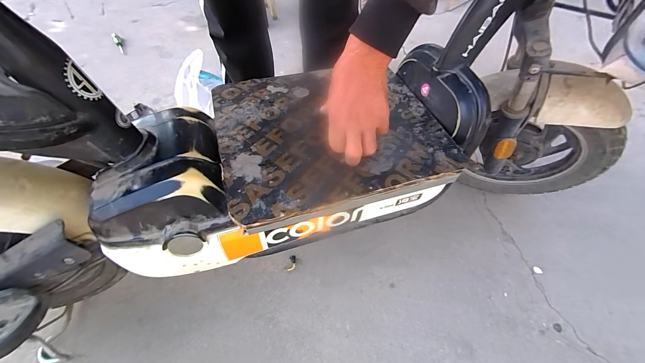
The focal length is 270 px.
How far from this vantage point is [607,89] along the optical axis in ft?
1.50

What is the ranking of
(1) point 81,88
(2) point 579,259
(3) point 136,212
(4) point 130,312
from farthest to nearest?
(2) point 579,259, (4) point 130,312, (3) point 136,212, (1) point 81,88

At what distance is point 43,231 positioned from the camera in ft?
1.14

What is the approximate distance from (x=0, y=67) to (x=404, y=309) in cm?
71.4

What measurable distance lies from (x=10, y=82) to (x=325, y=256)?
580 millimetres

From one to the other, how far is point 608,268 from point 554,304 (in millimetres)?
209

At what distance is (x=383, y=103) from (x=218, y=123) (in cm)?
25.1

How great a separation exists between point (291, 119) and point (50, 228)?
34.8 cm

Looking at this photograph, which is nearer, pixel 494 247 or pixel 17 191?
pixel 17 191

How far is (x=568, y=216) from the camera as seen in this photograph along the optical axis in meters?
0.77

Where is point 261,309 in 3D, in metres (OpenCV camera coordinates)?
(-0.135, 0.282, 0.600)

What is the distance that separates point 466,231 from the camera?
72.6cm

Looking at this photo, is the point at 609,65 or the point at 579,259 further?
the point at 579,259

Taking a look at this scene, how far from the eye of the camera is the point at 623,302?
0.63m

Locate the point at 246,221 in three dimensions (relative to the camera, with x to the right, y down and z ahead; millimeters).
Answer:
(-92, 48, 330)

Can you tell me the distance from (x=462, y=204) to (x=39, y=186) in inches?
34.63

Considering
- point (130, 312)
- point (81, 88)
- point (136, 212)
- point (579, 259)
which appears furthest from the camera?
point (579, 259)

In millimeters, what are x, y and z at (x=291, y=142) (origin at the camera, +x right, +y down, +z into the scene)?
(-47, -59, 408)

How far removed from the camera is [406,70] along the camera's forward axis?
0.51 metres

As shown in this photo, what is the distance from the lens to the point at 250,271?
651 mm

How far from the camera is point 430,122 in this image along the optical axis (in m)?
0.45

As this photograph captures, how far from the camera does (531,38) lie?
401 millimetres

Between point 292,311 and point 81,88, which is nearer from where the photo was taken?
point 81,88
